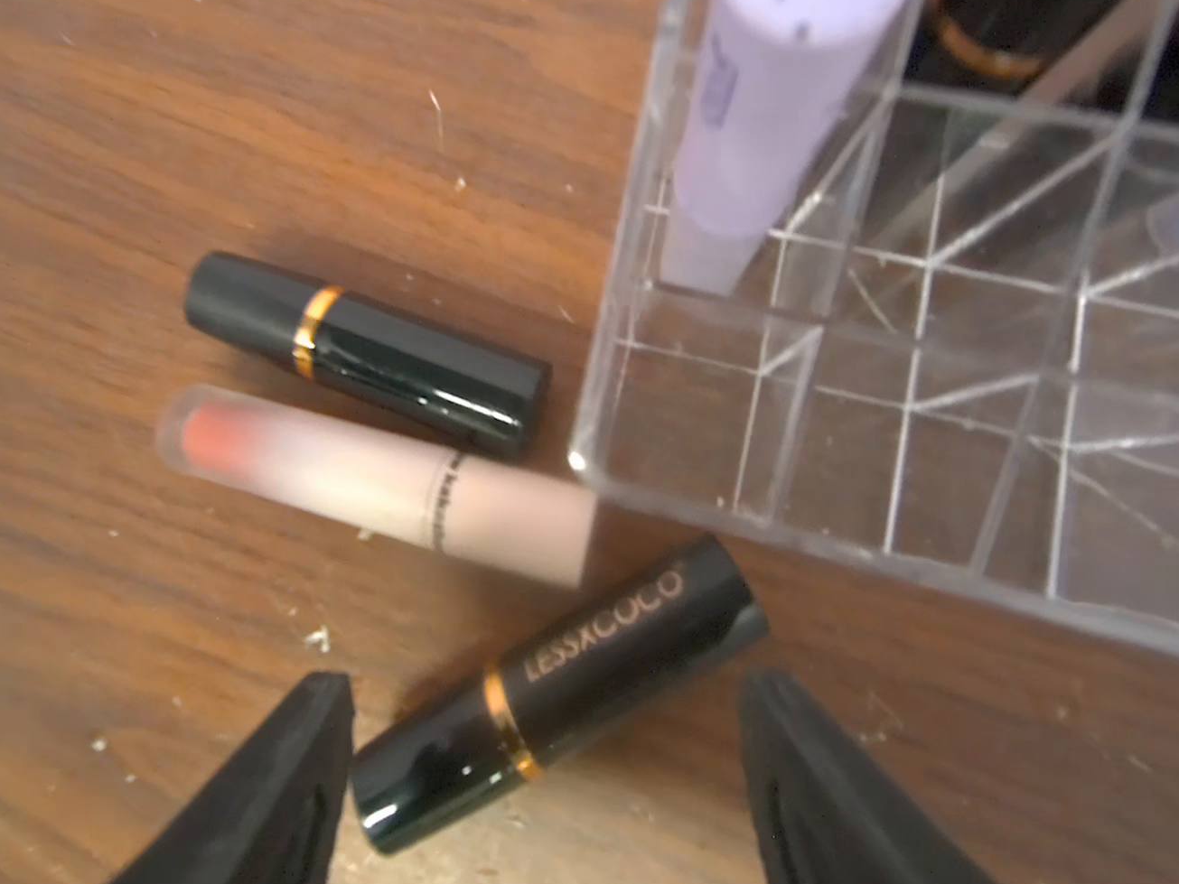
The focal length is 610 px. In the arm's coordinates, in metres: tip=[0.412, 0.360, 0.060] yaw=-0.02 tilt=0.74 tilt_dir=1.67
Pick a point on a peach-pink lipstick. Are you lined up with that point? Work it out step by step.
Peach-pink lipstick: at (383, 481)
Spot straight below the gripper: (531, 682)
Offset right in the image: about -0.030 m
Offset up in the image: about 0.033 m
Image right, in the arm's axes = (cos(yaw), sin(yaw)) = (cos(-0.02), sin(-0.02)) = (1.000, -0.020)
Image up, in the arm's axes = (-sin(yaw), cos(yaw)) = (0.020, 1.000)
Move = offset right * image right + offset up * image up = -0.030 * (1.000, -0.020) + 0.033 * (0.020, 1.000) = (-0.029, 0.034) m
Target = tip + move = (0.412, 0.360) + (-0.029, 0.034) = (0.383, 0.394) m
Length of the move = sqrt((-0.029)^2 + 0.034^2) = 0.045 m
Lined up (within 0.02 m)? 0.045 >= 0.02, so no
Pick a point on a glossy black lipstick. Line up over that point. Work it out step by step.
Glossy black lipstick: at (559, 697)
Spot straight below the gripper: (531, 682)
Offset right in the image: about 0.005 m
Offset up in the image: about -0.003 m
Image right, in the arm's axes = (cos(yaw), sin(yaw)) = (cos(-0.02), sin(-0.02)) = (1.000, -0.020)
Image up, in the arm's axes = (-sin(yaw), cos(yaw)) = (0.020, 1.000)
Move = offset right * image right + offset up * image up = 0.005 * (1.000, -0.020) + (-0.003) * (0.020, 1.000) = (0.005, -0.003) m
Target = tip + move = (0.412, 0.360) + (0.005, -0.003) = (0.417, 0.357) m
Length of the move = sqrt(0.005^2 + (-0.003)^2) = 0.006 m
Lined up before moving (within 0.02 m)? 0.006 < 0.02, so yes
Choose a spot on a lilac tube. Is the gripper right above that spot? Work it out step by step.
Lilac tube: at (786, 57)
Spot straight below the gripper: (531, 682)
Offset right in the image: about 0.033 m
Offset up in the image: about 0.069 m
Image right, in the arm's axes = (cos(yaw), sin(yaw)) = (cos(-0.02), sin(-0.02)) = (1.000, -0.020)
Image up, in the arm's axes = (-sin(yaw), cos(yaw)) = (0.020, 1.000)
Move = offset right * image right + offset up * image up = 0.033 * (1.000, -0.020) + 0.069 * (0.020, 1.000) = (0.034, 0.068) m
Target = tip + move = (0.412, 0.360) + (0.034, 0.068) = (0.446, 0.428) m
Length of the move = sqrt(0.034^2 + 0.068^2) = 0.076 m
Lined up (within 0.02 m)? 0.076 >= 0.02, so no
